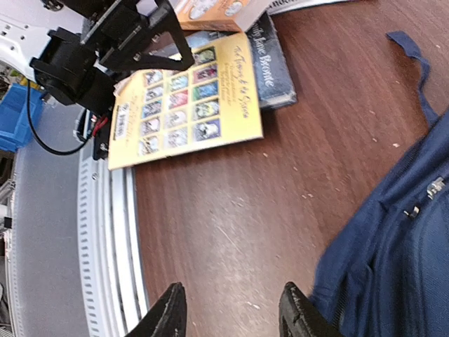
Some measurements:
The blue strap seen at (412,50) doesn't move. Which direction in the frame, up or down, does the bag seen at (382,276) have to travel to reach it? Format: JSON
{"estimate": "up"}
Is the bag seen at (382,276) to the left or right of the gripper in the image? Format: JSON
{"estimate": "right"}
Seen in this image, does the gripper lie left or right of the blue strap seen at (412,50)? Format: JSON
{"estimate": "left"}
Would a 30 cm advance of the gripper push its fingertips past the spot where they're even with the blue strap seen at (412,50)? Format: JSON
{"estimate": true}
